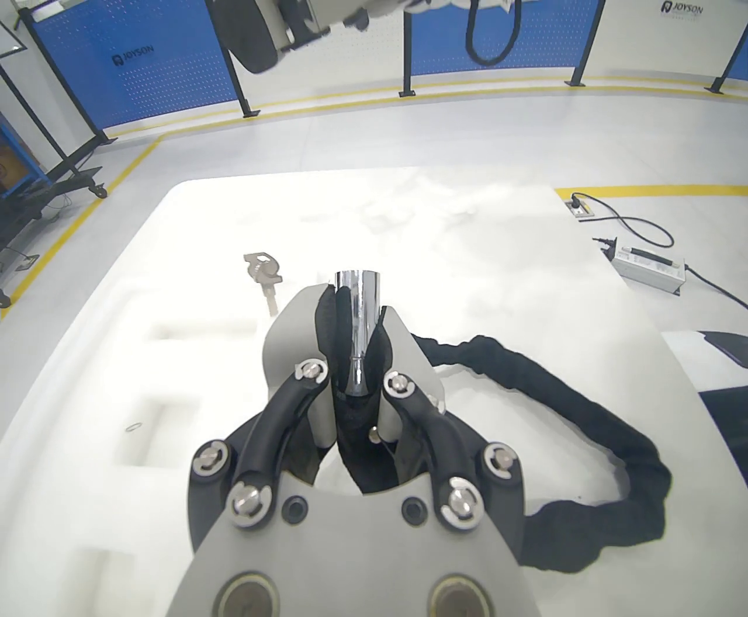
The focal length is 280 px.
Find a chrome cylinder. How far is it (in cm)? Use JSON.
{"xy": [357, 288], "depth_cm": 12.9}
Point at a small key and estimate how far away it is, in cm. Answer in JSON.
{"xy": [263, 269], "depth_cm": 21.6}
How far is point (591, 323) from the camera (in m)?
0.251
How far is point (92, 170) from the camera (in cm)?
213.3
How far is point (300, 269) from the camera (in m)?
0.320
